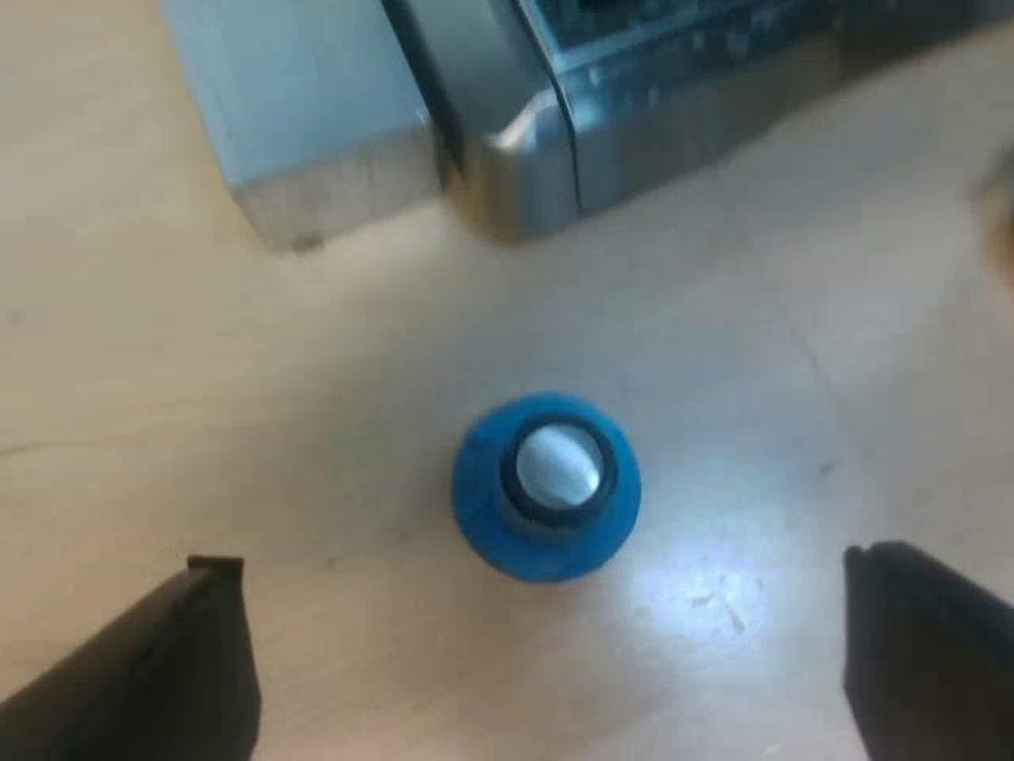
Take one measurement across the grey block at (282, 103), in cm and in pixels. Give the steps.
Physical span: about 5.0 cm
Opposite edges: (208, 132), (405, 58)
Span in pixels = sqrt((405 - 208)^2 + (132 - 58)^2) = 210 px
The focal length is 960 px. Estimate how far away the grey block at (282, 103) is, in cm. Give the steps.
Distance = focal length * physical span / span in pixels = 960 * 5.0 / 210 = 22.9 cm
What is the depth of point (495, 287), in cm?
27.5
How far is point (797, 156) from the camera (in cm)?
28.7
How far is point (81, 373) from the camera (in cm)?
26.6
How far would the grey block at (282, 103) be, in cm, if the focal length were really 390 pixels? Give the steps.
Distance = focal length * physical span / span in pixels = 390 * 5.0 / 210 = 9.3 cm
